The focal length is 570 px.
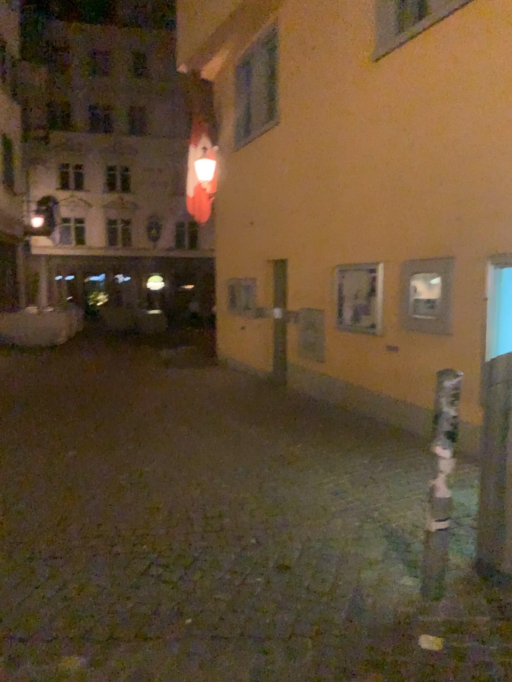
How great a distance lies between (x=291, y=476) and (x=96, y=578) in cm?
200

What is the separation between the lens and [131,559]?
129 inches

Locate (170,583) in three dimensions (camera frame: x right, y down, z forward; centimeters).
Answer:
(-44, 132, 300)

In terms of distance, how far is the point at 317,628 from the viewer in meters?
2.59

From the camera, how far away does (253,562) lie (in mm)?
3213

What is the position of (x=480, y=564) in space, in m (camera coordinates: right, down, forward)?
(1.18, 1.22, 2.99)

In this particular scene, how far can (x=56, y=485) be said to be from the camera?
14.6 ft

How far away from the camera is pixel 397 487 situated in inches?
173

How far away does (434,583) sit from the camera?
2977 mm

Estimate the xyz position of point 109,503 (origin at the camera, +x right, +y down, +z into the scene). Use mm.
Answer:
(-1046, 1223, 4094)

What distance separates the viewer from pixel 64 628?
2.61m

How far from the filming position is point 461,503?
11.9 ft

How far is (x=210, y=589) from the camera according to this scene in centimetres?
294

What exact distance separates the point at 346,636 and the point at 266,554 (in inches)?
33.5
